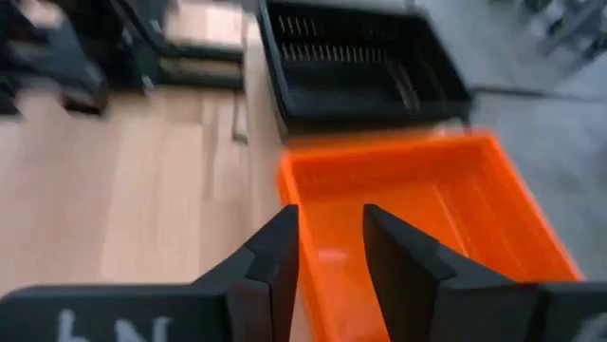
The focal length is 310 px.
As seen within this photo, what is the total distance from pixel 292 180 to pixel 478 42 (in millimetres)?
2318

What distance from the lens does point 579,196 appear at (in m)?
1.50

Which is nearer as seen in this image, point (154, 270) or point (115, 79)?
point (154, 270)

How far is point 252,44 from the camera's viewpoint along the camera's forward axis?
0.29m

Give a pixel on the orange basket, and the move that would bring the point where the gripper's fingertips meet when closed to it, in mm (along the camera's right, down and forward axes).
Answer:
(408, 199), offset (83, 7, 161)

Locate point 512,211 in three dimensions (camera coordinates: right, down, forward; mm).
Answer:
(157, 31, 226)

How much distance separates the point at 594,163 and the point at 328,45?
2.07m

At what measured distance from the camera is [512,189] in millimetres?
225

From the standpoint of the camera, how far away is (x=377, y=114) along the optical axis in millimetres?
236

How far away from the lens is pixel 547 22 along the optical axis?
2.32 meters

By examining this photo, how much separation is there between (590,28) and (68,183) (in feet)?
10.14

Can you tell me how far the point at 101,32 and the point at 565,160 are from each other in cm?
207.8

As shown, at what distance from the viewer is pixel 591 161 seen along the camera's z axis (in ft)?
5.46

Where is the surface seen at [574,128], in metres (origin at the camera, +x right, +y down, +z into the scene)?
(1.602, -0.242, 1.781)

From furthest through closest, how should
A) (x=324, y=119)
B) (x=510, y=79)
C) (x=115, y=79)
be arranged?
(x=510, y=79), (x=115, y=79), (x=324, y=119)

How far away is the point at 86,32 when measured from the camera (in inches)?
13.47

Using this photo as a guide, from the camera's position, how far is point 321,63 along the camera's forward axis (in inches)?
13.19

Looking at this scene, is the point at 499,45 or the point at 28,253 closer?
the point at 28,253
